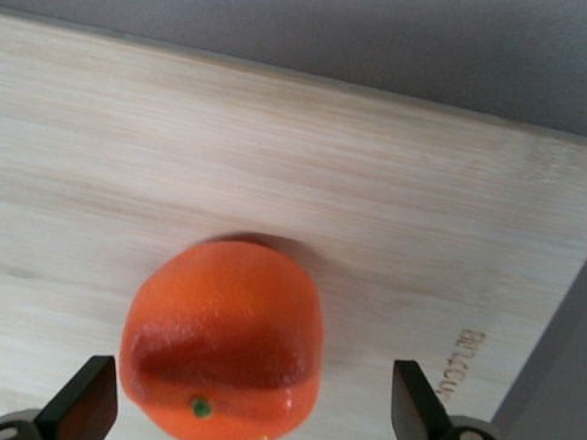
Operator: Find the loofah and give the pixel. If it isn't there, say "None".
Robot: None
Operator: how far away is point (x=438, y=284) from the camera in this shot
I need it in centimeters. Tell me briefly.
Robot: About 18.8 centimetres.
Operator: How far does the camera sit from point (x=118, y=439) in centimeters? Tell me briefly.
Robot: I'd say 24.9 centimetres.
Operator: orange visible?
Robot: yes
